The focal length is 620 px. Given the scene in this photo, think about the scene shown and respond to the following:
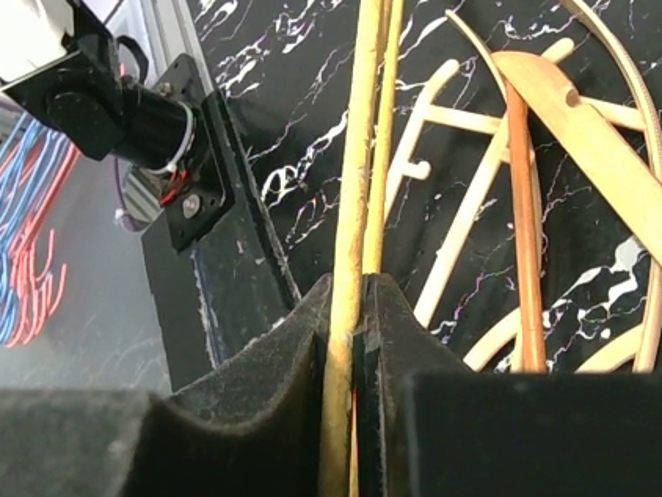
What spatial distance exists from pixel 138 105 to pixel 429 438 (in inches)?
19.03

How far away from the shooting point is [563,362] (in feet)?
0.884

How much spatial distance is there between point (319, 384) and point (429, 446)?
0.225 feet

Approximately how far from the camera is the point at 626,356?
0.241 m

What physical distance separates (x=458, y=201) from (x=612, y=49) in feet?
0.356

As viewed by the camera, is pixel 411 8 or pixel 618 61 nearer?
pixel 618 61

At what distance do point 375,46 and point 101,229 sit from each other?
533 millimetres

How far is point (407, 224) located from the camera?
0.352 meters

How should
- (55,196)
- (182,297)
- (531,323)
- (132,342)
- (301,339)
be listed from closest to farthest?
(301,339) → (531,323) → (182,297) → (132,342) → (55,196)

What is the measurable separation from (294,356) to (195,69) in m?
0.522

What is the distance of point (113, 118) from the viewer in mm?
456

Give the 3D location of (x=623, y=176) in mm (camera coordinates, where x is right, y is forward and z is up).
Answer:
(119, 240, 29)

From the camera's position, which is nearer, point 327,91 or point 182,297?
point 327,91

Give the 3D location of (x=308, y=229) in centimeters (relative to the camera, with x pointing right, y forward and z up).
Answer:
(-1.4, 40.8, 1.3)

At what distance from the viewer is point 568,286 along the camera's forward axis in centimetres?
27.7

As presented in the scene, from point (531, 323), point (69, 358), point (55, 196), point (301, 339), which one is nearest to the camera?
point (301, 339)

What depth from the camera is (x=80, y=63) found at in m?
0.420

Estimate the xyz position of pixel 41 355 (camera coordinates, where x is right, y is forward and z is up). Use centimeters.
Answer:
(-28.3, 63.6, -10.4)

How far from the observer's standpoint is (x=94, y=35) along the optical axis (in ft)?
1.440

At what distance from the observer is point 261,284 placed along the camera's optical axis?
43.3 cm

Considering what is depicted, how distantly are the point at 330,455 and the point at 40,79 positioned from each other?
40.3 cm

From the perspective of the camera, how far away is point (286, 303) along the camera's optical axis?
1.345ft
